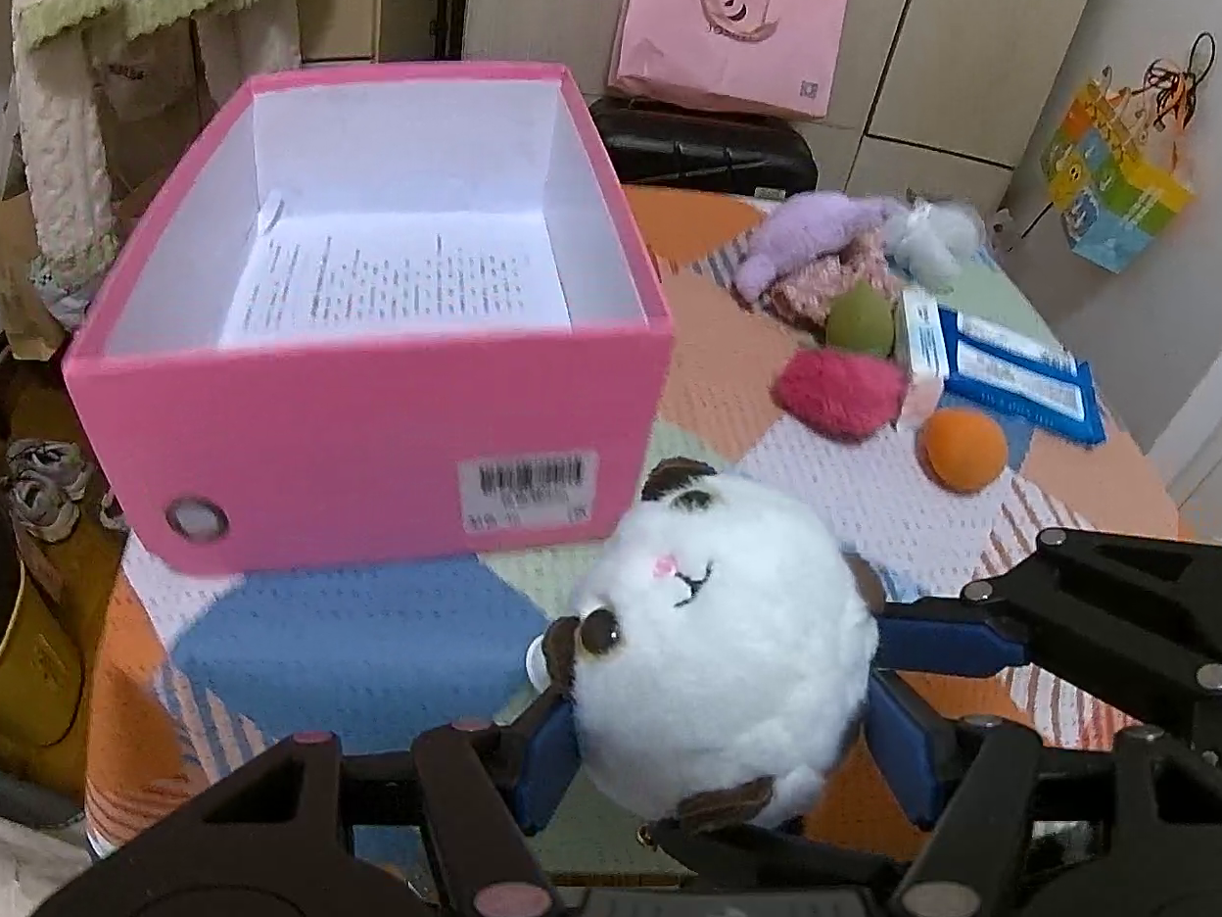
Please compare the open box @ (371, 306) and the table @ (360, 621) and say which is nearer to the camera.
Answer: table
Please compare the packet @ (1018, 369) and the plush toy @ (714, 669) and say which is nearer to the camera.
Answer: plush toy
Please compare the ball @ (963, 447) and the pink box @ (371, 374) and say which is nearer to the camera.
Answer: pink box
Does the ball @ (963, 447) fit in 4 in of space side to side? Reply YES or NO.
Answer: YES
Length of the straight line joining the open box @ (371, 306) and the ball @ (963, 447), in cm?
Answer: 32.3
